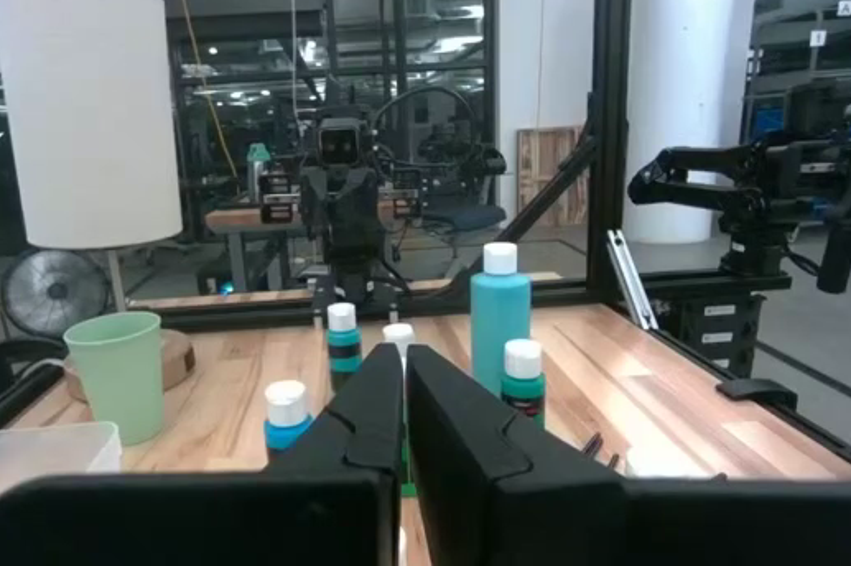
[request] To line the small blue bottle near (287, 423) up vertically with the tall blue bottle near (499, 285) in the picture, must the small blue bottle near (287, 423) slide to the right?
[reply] yes
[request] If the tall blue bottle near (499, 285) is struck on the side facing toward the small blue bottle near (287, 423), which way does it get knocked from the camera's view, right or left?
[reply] right
